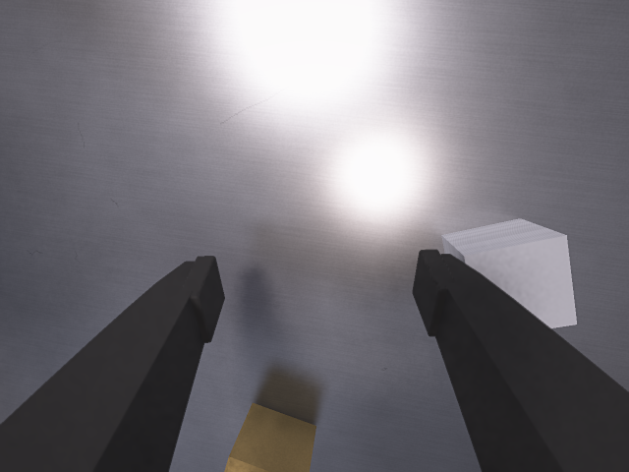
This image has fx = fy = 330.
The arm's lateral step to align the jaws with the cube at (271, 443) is 0.020 m to the left.
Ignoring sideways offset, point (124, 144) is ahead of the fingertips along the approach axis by 0.054 m.
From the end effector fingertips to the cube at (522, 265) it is 0.067 m.
